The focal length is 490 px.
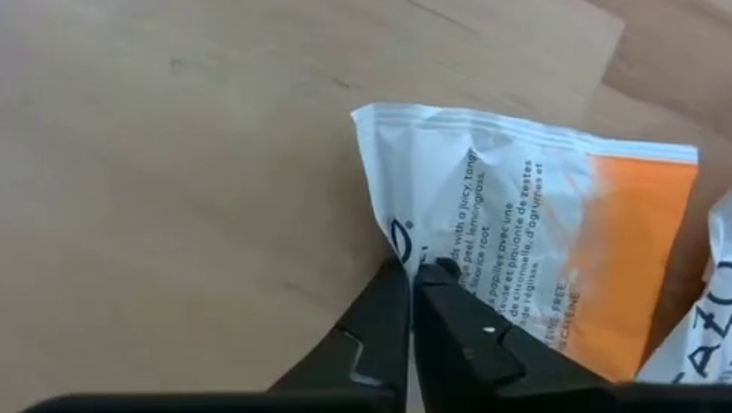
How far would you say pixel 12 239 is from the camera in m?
0.098

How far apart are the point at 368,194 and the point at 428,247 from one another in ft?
0.057

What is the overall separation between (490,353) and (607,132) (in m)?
0.069

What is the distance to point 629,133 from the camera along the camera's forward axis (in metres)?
0.111

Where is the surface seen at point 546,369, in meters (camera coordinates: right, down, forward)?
(0.023, 0.021, 0.061)

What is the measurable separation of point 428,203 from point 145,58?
6.3 centimetres

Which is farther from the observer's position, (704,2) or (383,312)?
(704,2)

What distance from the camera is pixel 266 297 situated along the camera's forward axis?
109mm

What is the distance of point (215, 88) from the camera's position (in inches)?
3.80

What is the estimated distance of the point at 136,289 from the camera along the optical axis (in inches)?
4.11

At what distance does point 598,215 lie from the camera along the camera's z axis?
0.369 feet

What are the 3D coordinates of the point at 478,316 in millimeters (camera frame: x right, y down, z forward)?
(18, 17, 78)

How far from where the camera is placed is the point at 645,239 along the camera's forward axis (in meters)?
0.116

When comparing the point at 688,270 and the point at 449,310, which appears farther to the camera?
the point at 688,270

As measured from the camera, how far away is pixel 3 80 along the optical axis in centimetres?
9.1

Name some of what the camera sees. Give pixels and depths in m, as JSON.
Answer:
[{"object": "white-and-orange tea-bag packet", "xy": [533, 253], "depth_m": 0.112}]
